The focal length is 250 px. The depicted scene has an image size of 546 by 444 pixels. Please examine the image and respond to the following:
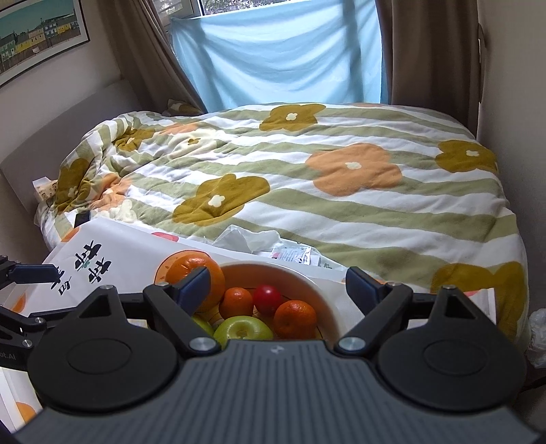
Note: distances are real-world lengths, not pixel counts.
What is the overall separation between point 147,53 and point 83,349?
1913 mm

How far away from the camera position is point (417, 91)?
1016mm

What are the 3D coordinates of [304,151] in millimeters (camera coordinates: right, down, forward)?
(98, -199, 839)

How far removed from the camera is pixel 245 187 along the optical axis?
0.746 meters

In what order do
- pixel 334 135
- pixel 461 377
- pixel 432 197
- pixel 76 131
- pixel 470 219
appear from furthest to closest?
pixel 76 131 → pixel 334 135 → pixel 432 197 → pixel 470 219 → pixel 461 377

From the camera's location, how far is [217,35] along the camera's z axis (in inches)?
50.68

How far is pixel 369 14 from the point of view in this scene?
96.7 cm

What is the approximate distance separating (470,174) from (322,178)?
44.6 cm

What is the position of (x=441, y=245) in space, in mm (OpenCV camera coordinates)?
(350, 73, 454)

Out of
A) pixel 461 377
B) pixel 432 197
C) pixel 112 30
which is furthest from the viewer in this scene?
pixel 112 30

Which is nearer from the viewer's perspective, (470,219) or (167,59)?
(470,219)

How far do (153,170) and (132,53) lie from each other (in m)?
1.103

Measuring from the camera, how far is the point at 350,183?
67.6 cm

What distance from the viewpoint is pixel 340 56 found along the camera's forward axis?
1.192 metres

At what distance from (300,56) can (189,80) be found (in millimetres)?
804

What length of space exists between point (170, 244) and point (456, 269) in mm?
528

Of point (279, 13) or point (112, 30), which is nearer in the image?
point (279, 13)

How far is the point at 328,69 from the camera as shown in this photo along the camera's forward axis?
1266 mm

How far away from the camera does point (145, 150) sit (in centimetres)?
112.0

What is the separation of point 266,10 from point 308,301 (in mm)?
1513

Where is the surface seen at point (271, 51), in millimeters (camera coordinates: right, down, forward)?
(-24, -936, 1284)

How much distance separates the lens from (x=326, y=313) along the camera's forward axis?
0.206 m
